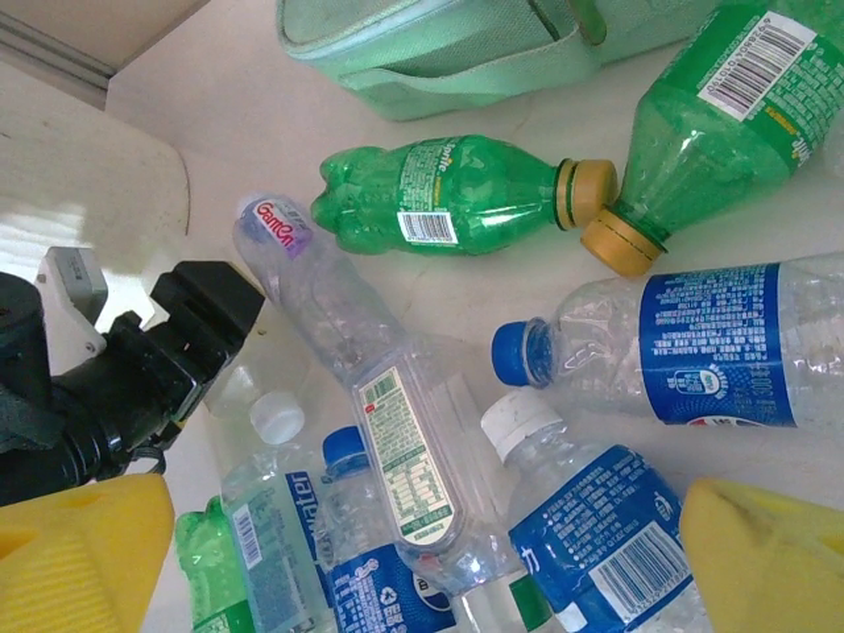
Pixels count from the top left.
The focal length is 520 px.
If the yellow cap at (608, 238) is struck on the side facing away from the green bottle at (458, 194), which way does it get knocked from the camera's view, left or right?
left
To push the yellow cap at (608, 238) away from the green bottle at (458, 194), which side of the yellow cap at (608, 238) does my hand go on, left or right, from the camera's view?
left
